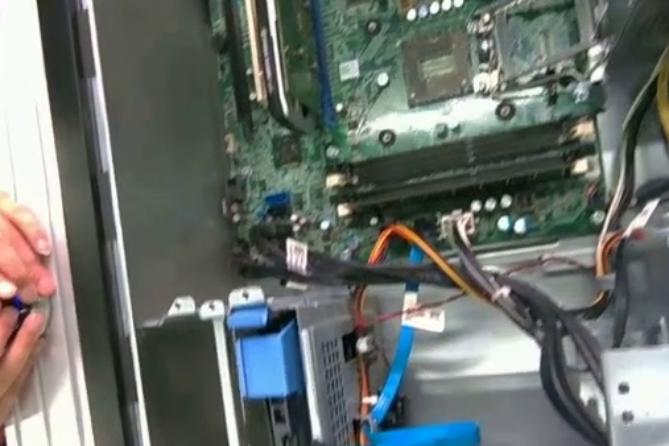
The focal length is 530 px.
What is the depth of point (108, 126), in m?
0.244
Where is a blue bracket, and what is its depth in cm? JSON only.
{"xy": [424, 444], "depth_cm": 19.5}
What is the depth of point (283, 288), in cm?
39.1
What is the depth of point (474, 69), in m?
0.327
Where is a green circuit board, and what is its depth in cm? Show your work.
Location: (397, 67)
Endpoints: (224, 115), (594, 115)
Size in pixels = 594 - 224 = 370 px
Physical size ≈ 24.8 cm
Distance = focal length · physical size / size in pixels = 530 · 24.8 / 370 = 35.5 cm
